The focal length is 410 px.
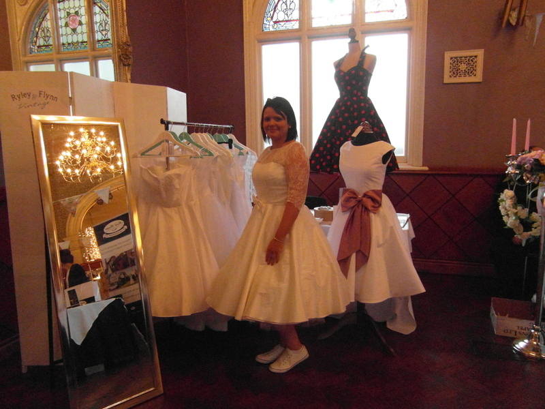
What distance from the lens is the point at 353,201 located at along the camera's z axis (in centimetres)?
233

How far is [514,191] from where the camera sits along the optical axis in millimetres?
3047

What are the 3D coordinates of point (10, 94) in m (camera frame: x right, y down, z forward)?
(-1.31, -0.55, 2.04)

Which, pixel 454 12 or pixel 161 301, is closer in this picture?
pixel 161 301

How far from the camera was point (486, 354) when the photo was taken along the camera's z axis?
7.89 ft

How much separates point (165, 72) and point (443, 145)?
272cm

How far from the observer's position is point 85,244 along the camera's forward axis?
1.90 meters

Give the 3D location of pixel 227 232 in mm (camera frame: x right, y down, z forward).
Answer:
(-272, 172, 2492)

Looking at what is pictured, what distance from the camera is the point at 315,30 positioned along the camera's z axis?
13.3 feet

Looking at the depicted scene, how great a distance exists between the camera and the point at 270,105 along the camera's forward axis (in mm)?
2074

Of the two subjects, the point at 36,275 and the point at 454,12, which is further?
the point at 454,12

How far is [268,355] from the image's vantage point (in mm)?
2326

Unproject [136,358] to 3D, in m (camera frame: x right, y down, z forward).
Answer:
(-0.67, 0.76, 2.02)

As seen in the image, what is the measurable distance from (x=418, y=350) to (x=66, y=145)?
2.24m

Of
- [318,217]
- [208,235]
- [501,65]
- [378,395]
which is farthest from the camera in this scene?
[501,65]

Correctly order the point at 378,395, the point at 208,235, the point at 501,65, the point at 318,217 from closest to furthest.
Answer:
the point at 378,395 < the point at 208,235 < the point at 318,217 < the point at 501,65

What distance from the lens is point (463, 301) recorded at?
10.6ft

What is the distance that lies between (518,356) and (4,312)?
10.4ft

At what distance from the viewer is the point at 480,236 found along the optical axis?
3738 mm

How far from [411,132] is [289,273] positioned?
2497mm

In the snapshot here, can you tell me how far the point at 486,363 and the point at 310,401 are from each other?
3.55 feet

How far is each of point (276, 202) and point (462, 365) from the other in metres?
1.41

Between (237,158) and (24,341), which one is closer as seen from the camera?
(24,341)
